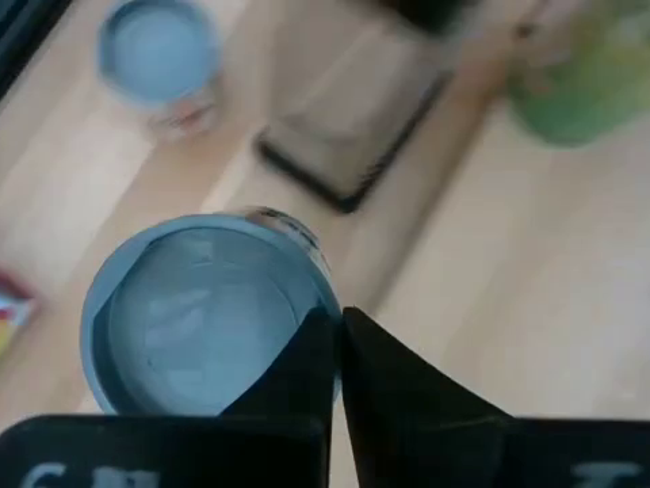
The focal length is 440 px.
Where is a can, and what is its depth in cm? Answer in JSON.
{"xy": [157, 34], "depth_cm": 23.1}
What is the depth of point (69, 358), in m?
0.263
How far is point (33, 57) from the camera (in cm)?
28.1
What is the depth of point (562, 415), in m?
0.234
